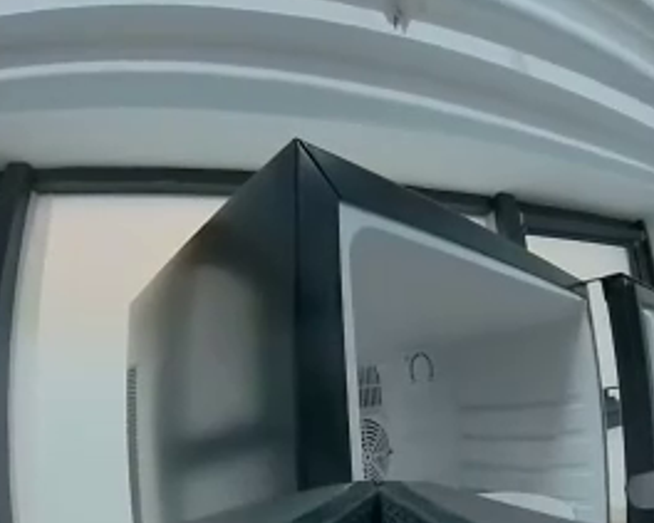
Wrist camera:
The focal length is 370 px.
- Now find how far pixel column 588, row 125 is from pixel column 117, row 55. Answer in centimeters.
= 157.2
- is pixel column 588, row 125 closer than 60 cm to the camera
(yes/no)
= No
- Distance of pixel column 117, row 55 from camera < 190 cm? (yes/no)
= Yes
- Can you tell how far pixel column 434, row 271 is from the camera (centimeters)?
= 22.6
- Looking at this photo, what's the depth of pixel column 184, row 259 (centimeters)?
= 24.1
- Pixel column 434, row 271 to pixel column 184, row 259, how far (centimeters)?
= 16.1
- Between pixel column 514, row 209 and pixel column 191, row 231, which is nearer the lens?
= pixel column 191, row 231
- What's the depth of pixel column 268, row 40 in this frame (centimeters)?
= 95.6
